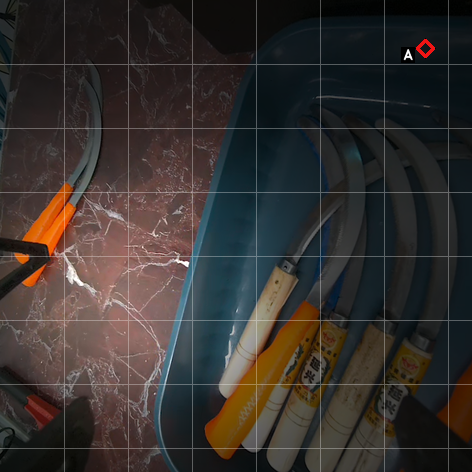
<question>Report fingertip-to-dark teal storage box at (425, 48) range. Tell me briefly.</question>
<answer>It's 8.7 inches.</answer>
